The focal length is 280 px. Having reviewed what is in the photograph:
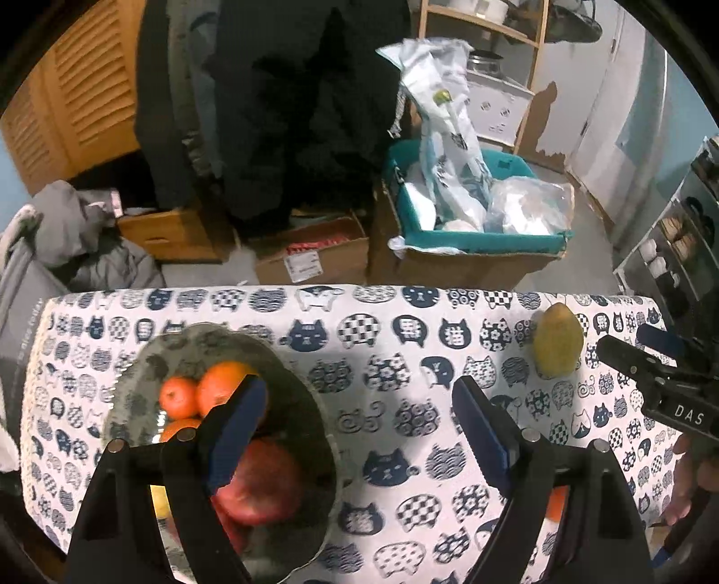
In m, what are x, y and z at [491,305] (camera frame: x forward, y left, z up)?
(0.288, -0.152, -0.002)

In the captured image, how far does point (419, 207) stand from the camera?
0.458 m

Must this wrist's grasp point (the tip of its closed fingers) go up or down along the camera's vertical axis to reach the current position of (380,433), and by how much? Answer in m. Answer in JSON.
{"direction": "down", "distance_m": 0.076}

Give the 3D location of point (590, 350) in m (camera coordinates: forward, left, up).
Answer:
(0.279, -0.324, -0.066)

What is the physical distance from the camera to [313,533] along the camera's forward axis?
15.9 cm

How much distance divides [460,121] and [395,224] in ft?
0.842

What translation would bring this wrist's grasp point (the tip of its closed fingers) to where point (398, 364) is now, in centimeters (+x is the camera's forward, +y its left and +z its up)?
(11.4, -3.8, -2.1)

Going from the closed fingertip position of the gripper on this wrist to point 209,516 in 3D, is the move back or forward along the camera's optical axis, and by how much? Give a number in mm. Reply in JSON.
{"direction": "back", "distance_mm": 88}

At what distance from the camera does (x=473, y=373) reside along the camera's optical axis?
25.9 cm

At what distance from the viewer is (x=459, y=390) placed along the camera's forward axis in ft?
0.352

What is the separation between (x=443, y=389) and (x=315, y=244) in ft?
1.759

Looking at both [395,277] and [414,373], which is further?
[395,277]

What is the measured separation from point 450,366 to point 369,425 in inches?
3.95

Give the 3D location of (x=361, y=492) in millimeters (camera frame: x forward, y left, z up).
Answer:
(190, -3, -157)

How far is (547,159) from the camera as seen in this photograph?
1.283m

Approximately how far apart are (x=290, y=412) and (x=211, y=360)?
0.112m

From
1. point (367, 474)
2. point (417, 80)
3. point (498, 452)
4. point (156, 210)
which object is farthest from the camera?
point (156, 210)

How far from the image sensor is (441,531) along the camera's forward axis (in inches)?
6.74

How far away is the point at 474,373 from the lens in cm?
26.0

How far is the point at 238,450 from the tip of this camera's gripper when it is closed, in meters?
0.067

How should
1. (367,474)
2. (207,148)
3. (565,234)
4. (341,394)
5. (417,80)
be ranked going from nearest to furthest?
(367,474), (341,394), (417,80), (207,148), (565,234)

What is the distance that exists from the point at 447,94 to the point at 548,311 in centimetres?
32.2

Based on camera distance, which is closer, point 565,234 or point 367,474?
point 367,474

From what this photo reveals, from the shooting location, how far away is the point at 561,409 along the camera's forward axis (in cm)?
24.7

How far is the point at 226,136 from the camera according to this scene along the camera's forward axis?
316mm

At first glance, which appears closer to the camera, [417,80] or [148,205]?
[417,80]

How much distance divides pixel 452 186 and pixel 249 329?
0.390 meters
